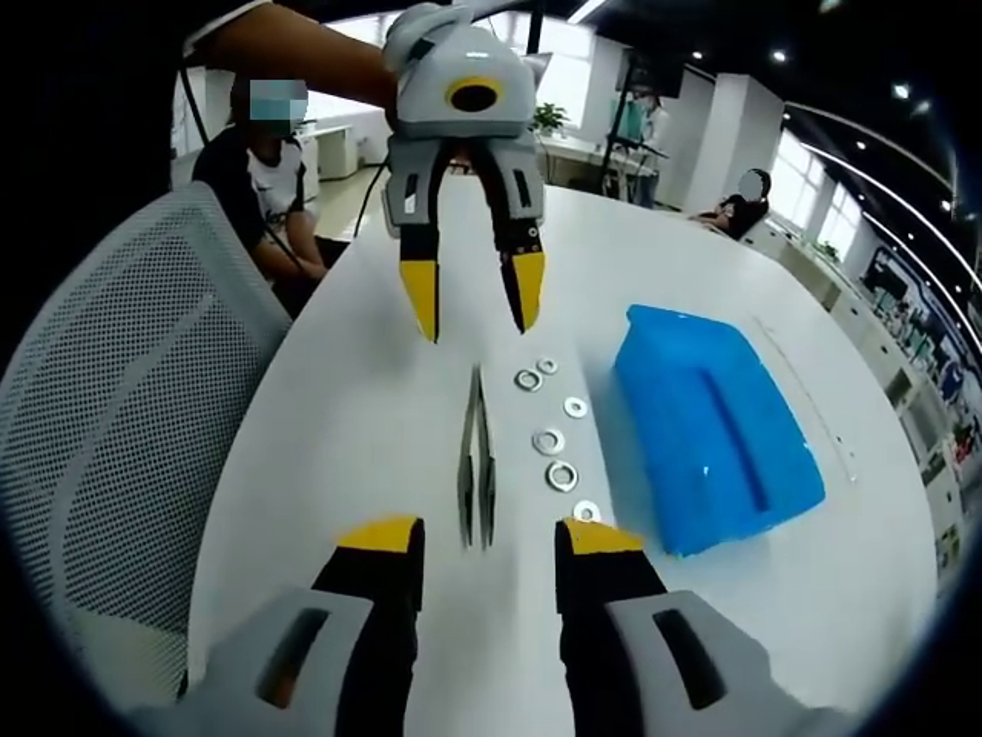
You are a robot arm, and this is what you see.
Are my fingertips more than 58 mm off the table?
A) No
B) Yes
A
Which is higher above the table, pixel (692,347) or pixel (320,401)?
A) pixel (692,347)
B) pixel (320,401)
A
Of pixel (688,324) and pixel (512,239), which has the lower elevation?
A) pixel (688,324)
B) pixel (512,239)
A
